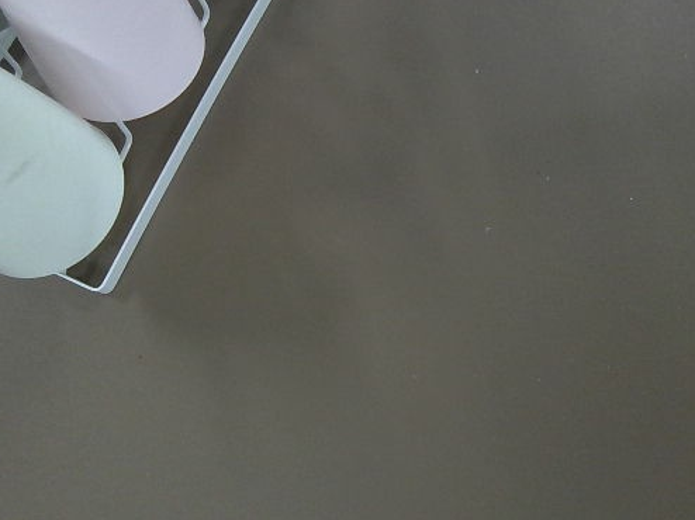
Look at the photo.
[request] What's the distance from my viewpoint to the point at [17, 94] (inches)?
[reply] 9.2
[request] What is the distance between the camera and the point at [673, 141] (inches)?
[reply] 14.8
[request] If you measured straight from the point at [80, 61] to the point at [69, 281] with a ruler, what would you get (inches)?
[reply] 6.0
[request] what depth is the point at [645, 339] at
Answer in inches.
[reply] 14.1
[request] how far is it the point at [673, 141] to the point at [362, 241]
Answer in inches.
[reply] 7.5
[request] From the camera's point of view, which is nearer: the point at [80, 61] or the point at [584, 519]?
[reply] point at [80, 61]
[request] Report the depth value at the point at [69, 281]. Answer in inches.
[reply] 14.6
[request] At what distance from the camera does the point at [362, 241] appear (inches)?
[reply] 14.6
